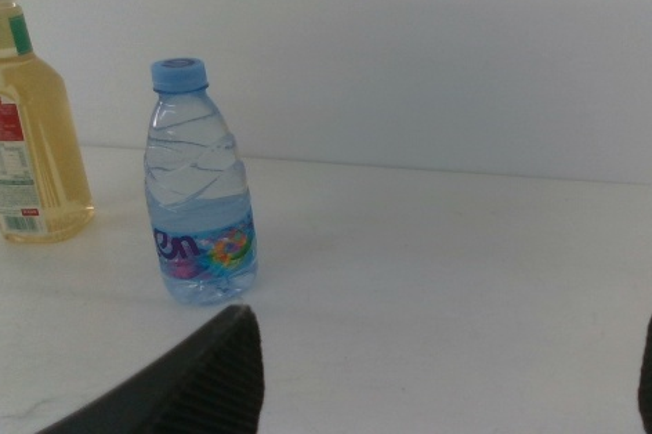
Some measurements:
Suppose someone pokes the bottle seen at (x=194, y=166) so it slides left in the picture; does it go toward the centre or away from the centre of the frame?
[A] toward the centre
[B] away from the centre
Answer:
B
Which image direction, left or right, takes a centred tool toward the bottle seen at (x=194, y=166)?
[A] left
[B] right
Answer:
A
